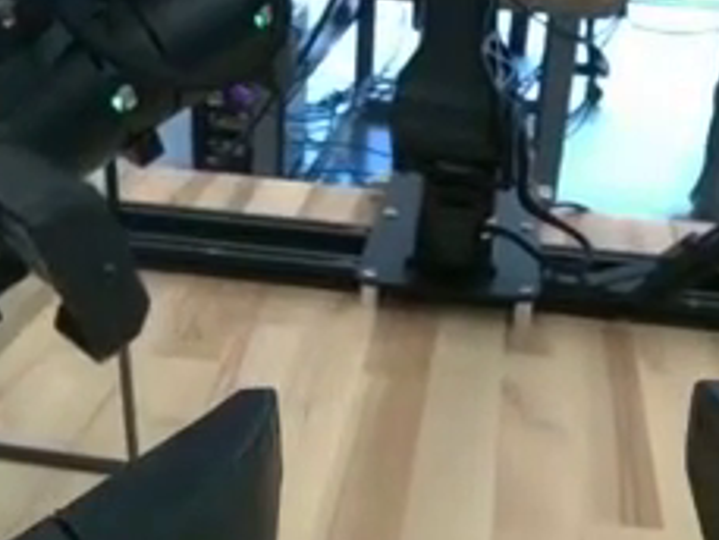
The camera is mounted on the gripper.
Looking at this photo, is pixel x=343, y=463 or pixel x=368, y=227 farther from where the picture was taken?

pixel x=368, y=227

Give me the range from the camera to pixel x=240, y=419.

3.8 inches

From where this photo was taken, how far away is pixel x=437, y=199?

27.4 inches

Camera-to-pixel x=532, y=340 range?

26.8 inches

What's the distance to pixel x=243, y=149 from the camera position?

102.2 inches

